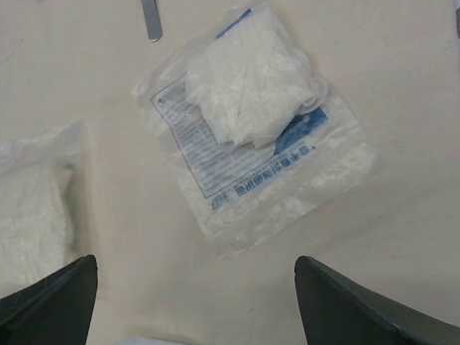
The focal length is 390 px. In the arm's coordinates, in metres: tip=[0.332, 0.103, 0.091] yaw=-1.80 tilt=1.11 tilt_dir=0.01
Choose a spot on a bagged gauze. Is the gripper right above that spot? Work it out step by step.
Bagged gauze: at (29, 175)
Where the gripper would land: (252, 273)
Error right in the image ≈ -0.151 m
Error up in the image ≈ 0.067 m
Image right, in the arm's axes = (cos(yaw), sin(yaw)) = (cos(-1.80), sin(-1.80)) = (-0.227, -0.974)
Image up, in the arm's axes = (-sin(yaw), cos(yaw)) = (0.974, -0.227)
Move = error right × image right + error up × image up = -0.151 × (-0.227, -0.974) + 0.067 × (0.974, -0.227) = (0.100, 0.132) m
Goal = tip + move = (0.332, 0.103) + (0.100, 0.132) = (0.432, 0.235) m
Length of the move = √(0.100² + 0.132²) = 0.166 m
Lined up (within 0.02 m)? 0.166 ≥ 0.02, so no
